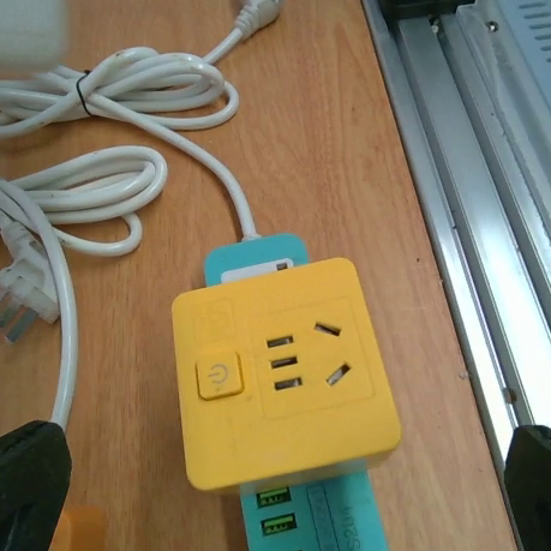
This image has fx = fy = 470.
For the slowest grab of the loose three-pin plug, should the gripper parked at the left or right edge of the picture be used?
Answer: Right.
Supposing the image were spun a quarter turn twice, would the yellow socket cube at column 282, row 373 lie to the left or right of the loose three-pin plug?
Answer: Left.
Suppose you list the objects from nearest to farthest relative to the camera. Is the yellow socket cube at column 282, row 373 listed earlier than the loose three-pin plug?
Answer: Yes.
